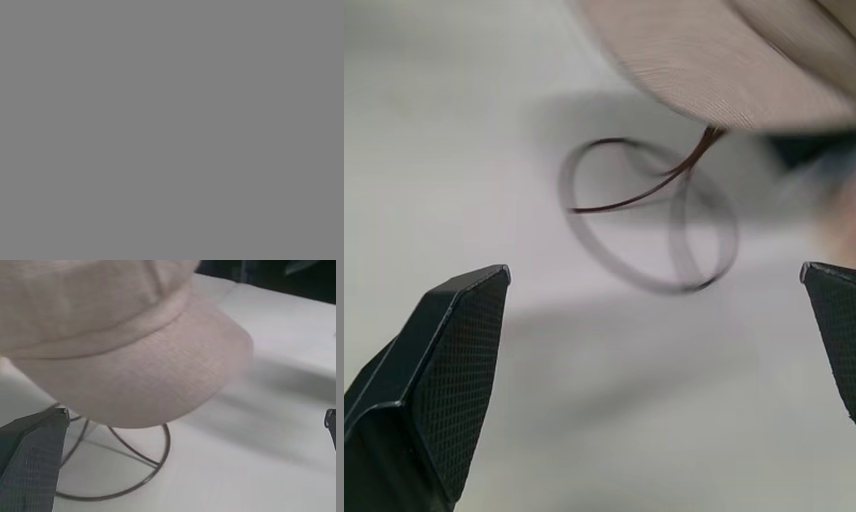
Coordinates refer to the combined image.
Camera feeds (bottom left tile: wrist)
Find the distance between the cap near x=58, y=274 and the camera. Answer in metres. 0.155 metres
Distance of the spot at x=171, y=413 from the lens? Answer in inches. 8.3 inches
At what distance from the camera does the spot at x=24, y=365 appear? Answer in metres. 0.201 metres
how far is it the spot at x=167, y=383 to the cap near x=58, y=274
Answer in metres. 0.079 metres
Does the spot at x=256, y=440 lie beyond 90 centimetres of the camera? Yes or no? No
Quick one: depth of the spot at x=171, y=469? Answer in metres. 0.356 metres
